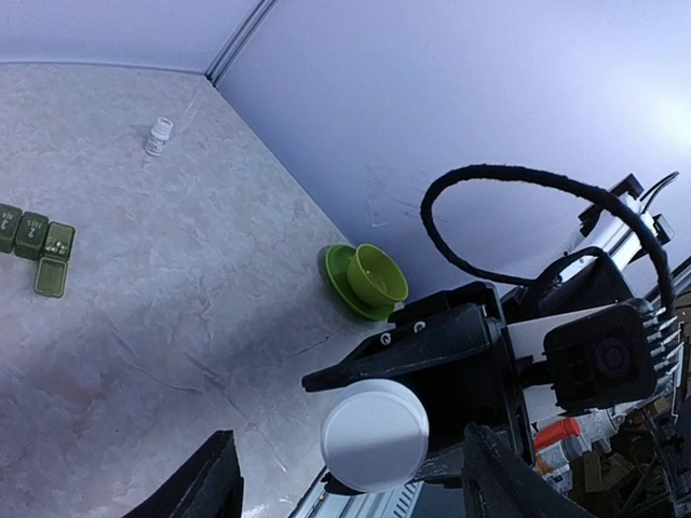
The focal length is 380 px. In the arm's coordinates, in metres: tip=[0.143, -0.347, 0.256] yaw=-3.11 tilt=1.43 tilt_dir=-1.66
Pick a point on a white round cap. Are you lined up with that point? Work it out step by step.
White round cap: pixel (375, 431)
Spot straight below the gripper: (351, 447)
Gap right in the image ≈ 0.000 m
Gap up in the image ≈ 0.002 m
Image right, in the arm's axes = (cos(yaw), sin(yaw)) = (cos(-3.11), sin(-3.11)) = (-1.000, -0.032)
Image up, in the arm's axes = (-sin(yaw), cos(yaw)) = (0.032, -1.000)
Move = gap right × image right + gap up × image up = 0.000 × (-1.000, -0.032) + 0.002 × (0.032, -1.000) = (0.000, -0.002) m
Target = tip + move = (0.143, -0.347) + (0.000, -0.002) = (0.143, -0.349) m
Length of the move = √(0.000² + (-0.002)²) = 0.002 m
Lined up (within 0.02 m)? 0.002 < 0.02, so yes
